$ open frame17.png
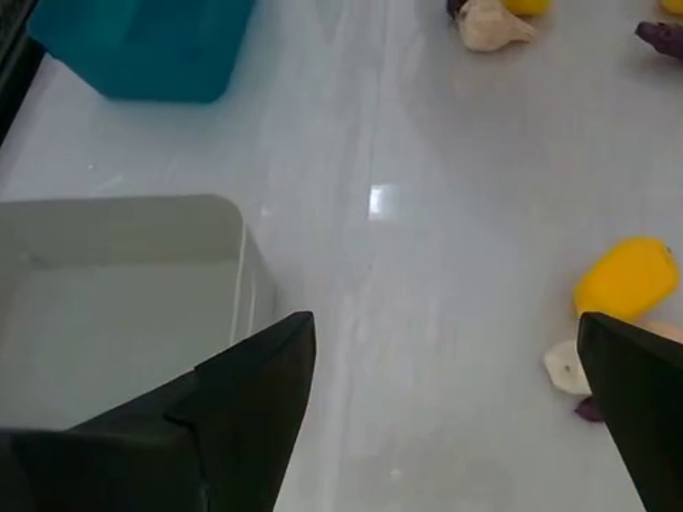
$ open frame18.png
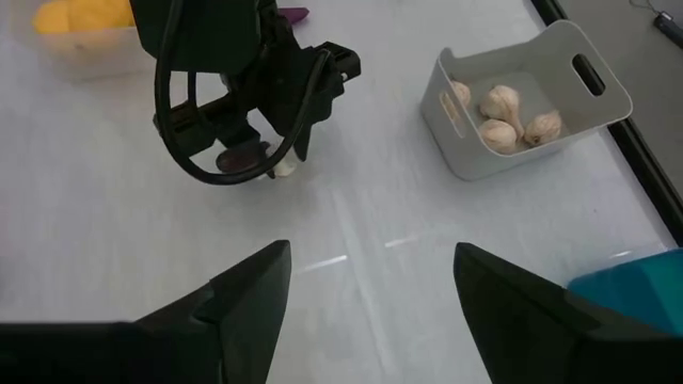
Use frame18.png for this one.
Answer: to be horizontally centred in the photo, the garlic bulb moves left.
